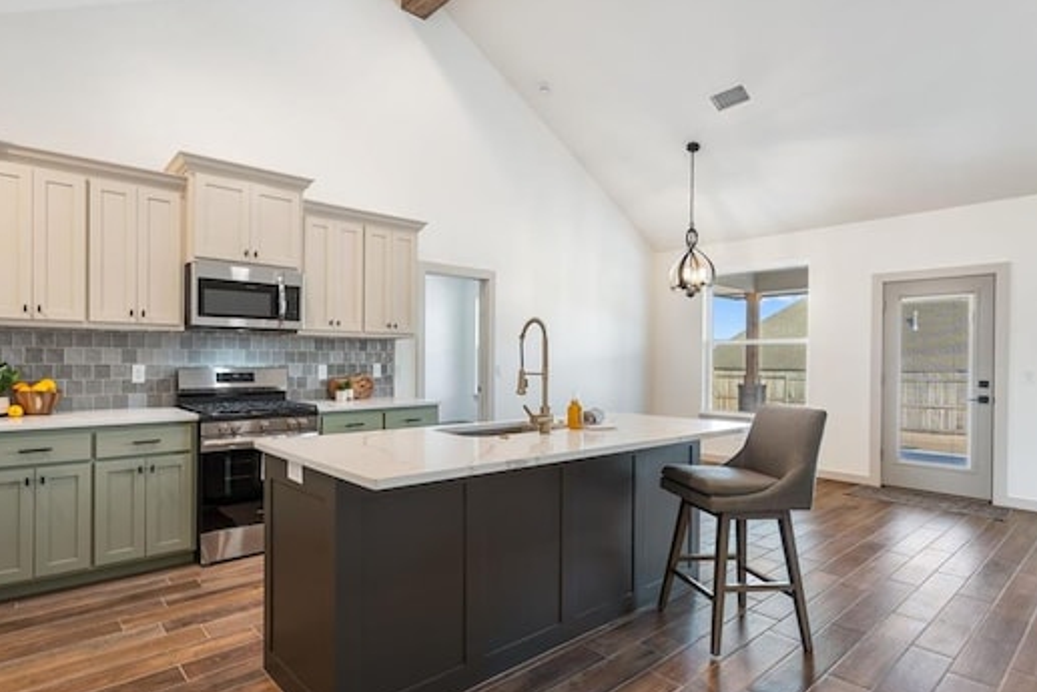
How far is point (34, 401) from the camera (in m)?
3.228
